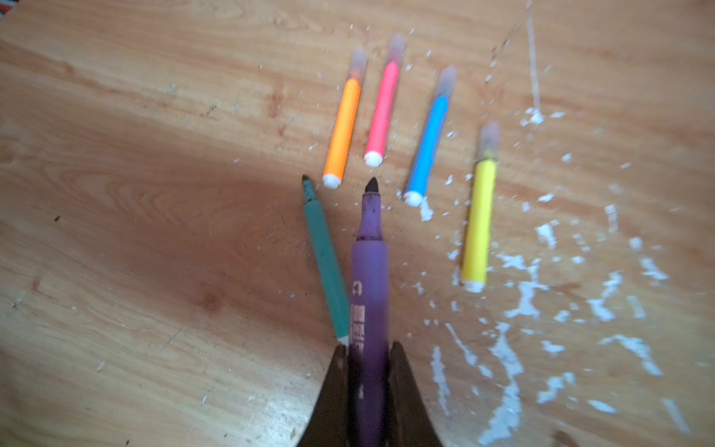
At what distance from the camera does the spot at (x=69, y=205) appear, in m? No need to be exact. Close to 0.20 metres.
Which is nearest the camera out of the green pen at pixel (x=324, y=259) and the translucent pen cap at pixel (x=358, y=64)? The green pen is in front.
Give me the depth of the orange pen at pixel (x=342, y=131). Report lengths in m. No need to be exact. Its depth is about 0.21 metres.
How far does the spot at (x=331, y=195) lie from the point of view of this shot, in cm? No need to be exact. The spot at (x=331, y=195) sits about 21 centimetres away.
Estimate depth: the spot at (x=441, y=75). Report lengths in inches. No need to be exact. 9 inches from the camera.
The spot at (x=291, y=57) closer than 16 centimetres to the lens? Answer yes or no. no
